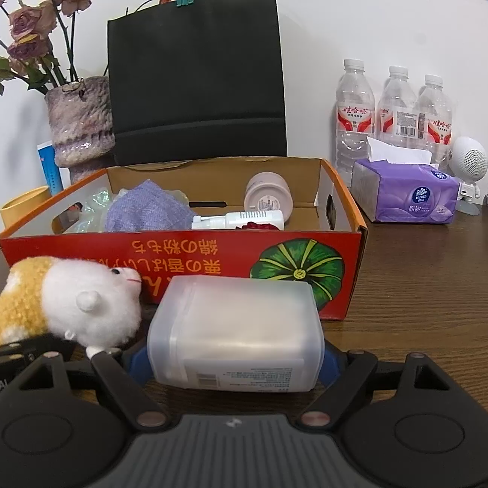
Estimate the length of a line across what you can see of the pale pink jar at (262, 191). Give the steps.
Real size ≈ 5.4 cm
Edge pixels: (246, 187), (292, 200)
Size in pixels = sqrt((292 - 246)^2 + (200 - 187)^2) = 48 px
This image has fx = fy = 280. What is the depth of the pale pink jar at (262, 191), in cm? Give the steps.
Depth = focal length * real size / size in pixels = 280 * 5.4 / 48 = 31.5 cm
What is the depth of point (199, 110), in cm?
32.7
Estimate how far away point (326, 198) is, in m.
0.295
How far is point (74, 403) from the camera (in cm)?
5.6
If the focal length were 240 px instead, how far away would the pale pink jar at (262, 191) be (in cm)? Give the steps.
Depth = focal length * real size / size in pixels = 240 * 5.4 / 48 = 27.0 cm
